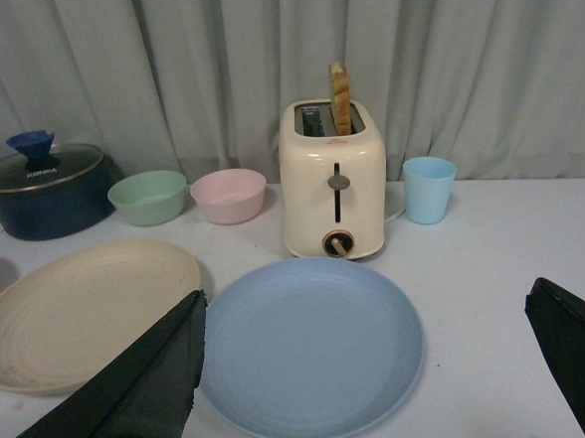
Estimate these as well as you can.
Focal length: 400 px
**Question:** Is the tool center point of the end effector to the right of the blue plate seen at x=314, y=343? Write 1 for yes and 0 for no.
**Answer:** 1

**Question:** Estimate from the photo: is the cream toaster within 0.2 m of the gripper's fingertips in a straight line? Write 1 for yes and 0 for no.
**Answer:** 0

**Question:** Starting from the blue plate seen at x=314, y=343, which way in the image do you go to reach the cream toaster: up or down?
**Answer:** up

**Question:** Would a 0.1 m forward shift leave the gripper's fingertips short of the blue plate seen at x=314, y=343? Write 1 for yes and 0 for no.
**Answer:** 1

